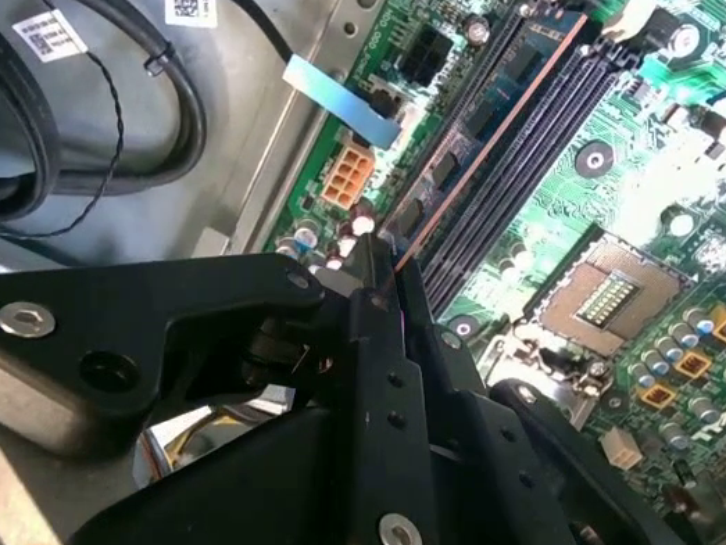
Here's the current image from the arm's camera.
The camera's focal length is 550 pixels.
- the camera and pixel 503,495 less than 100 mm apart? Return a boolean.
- true
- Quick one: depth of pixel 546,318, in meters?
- about 0.203 m
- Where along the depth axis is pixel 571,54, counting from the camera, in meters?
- about 0.154 m
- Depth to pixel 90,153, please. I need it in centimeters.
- about 19.4 cm
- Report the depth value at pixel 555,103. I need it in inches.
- about 6.3 in
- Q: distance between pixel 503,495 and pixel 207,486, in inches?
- about 1.6 in
